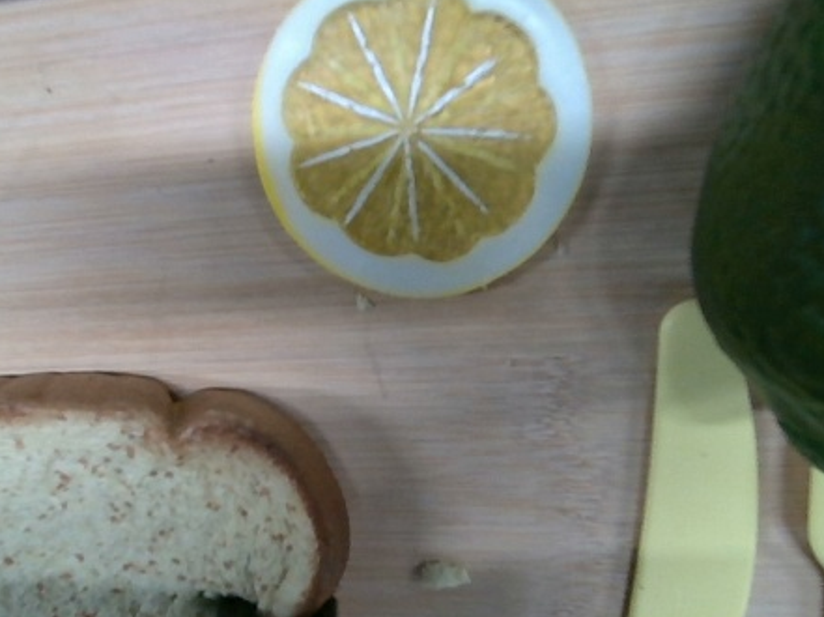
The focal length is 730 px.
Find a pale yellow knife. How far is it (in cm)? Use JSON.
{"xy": [690, 589], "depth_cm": 14.7}
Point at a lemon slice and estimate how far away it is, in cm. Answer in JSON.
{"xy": [425, 113], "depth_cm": 12.5}
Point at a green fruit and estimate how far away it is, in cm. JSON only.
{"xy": [806, 234], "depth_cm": 7.9}
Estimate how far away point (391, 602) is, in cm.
16.3
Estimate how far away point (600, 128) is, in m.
0.123
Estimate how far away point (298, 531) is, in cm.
14.0
